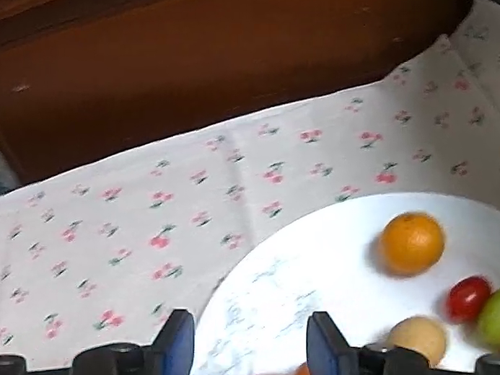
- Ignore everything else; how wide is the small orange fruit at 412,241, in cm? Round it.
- 4 centimetres.
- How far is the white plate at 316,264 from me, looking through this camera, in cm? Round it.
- 30 centimetres.
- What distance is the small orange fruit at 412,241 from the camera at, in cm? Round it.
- 27 centimetres.
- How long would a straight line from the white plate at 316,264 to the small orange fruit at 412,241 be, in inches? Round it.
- 2 inches.
